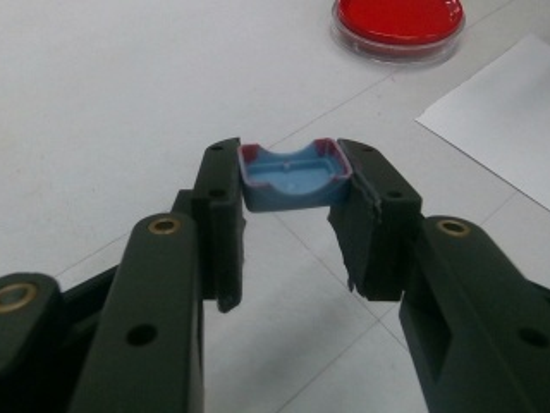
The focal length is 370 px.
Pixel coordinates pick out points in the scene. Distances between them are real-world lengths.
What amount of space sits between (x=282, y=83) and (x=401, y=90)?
67mm

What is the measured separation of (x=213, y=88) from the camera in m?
0.214

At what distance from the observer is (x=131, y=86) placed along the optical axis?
215mm

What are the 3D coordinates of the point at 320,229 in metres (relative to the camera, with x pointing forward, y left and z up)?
(0.159, -0.019, -0.010)

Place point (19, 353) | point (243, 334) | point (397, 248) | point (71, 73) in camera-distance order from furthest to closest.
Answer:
1. point (71, 73)
2. point (243, 334)
3. point (397, 248)
4. point (19, 353)

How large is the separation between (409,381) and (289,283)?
0.053m

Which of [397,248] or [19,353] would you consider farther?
[397,248]

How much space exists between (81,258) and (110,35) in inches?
6.70

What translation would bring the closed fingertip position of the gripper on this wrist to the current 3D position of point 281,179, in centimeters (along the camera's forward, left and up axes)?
(-2.4, 0.0, 0.1)

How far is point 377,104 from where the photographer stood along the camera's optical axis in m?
0.204

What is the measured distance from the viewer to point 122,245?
15.5 centimetres

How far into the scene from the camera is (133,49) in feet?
0.781

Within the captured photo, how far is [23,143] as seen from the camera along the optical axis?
0.623ft

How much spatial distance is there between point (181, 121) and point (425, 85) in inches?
5.42

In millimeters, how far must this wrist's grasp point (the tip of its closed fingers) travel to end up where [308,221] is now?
57

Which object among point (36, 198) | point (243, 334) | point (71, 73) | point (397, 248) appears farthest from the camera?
point (71, 73)

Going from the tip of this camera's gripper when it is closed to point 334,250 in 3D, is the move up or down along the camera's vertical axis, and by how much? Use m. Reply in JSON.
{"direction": "down", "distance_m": 0.022}

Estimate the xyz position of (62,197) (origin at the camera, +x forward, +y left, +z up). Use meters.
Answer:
(0.170, 0.099, 0.004)

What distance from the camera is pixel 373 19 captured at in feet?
0.746

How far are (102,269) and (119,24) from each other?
0.618ft

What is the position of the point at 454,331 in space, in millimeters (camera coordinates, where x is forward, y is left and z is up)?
(60, -29, -20)

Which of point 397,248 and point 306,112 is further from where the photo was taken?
point 306,112

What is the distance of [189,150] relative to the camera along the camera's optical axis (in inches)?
7.31

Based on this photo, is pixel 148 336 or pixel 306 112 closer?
pixel 148 336

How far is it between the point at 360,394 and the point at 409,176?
99 millimetres

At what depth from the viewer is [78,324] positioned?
65 mm

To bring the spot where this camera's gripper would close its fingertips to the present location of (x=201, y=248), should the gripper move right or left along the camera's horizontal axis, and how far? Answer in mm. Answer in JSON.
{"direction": "left", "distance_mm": 17}
